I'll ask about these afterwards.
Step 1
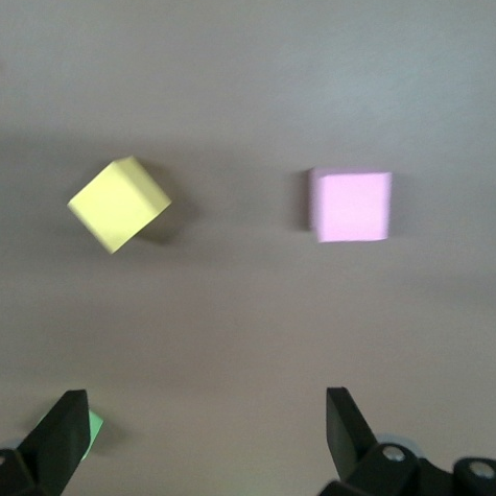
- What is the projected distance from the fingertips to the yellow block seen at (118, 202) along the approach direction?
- Roughly 211 millimeters
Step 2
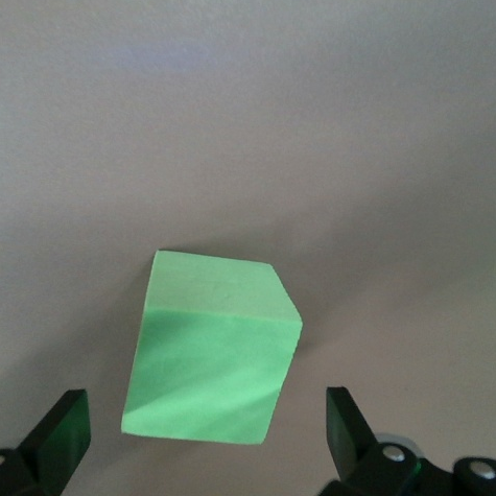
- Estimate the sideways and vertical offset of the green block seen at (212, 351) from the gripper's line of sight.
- 2 millimeters to the right; 25 millimeters up
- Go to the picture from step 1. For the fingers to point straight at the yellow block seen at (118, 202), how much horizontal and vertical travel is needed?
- 93 millimeters to the left; 76 millimeters up
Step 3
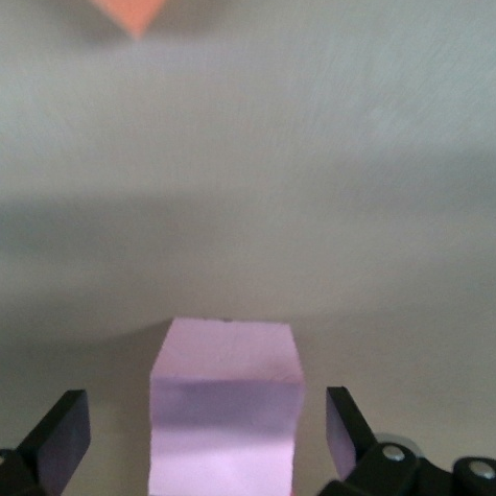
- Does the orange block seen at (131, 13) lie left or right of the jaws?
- Left
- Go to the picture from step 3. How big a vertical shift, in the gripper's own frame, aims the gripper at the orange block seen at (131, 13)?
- 155 millimeters up
